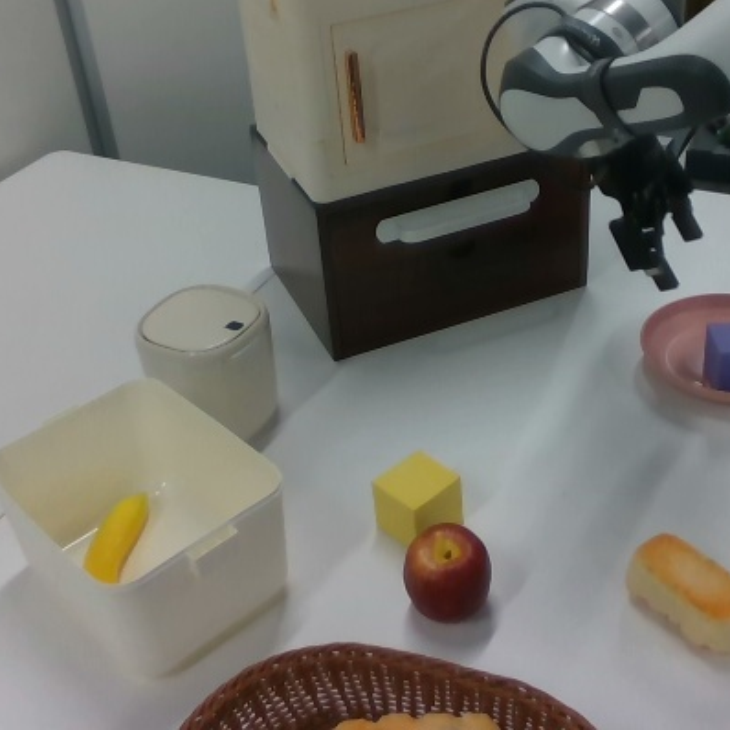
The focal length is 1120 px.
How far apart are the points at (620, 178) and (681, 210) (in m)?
0.125
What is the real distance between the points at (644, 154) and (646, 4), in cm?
17.8
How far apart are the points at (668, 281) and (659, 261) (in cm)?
2.8
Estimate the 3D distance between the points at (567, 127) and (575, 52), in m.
0.068
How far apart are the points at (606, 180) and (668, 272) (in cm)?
11.6
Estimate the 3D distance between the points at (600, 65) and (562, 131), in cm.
7.6
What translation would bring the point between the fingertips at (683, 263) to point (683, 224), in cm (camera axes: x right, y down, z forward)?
0.6, -4.3, 2.3
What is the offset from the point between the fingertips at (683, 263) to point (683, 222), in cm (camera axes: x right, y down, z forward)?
0.6, -4.5, 2.1
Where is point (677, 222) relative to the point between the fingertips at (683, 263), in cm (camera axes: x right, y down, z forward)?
0.1, -4.5, 2.5
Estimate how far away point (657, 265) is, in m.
1.144
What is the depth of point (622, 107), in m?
0.888
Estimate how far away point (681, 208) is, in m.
1.211
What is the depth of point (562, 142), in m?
0.976
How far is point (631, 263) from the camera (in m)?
1.137
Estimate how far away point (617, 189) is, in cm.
113.3
